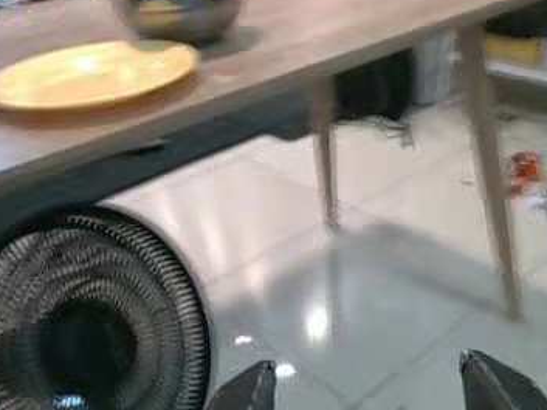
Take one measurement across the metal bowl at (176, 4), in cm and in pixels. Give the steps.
Real size ≈ 13.0 cm
Opposite edges: (115, 4), (240, 4)
Size in pixels = 240 - 115 = 125 px
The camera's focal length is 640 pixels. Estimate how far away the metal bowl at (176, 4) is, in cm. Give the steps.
Distance from the camera = focal length × real size / size in pixels = 640 × 13.0 / 125 = 66.6 cm
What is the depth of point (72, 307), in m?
0.62
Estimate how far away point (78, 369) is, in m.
0.61
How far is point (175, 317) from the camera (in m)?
0.68
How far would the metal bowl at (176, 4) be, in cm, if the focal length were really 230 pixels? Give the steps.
Distance from the camera = focal length × real size / size in pixels = 230 × 13.0 / 125 = 23.9 cm
